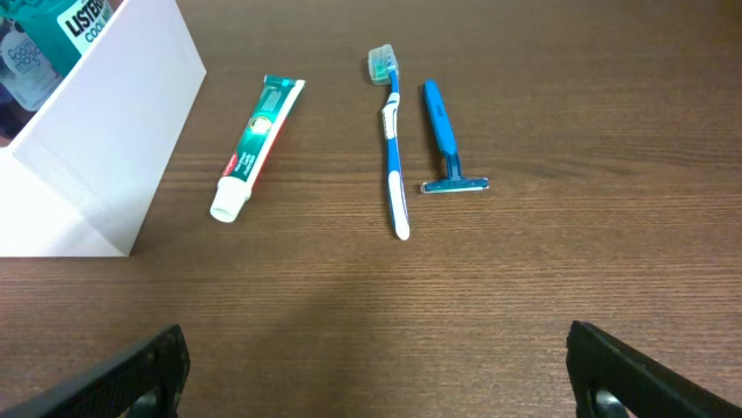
the toothpaste at 257,138 approach depth from the fingertips:
7.6in
in-plane offset from the tool axis to the toothpaste at 257,138:
3.1in to the left; 0.2in up
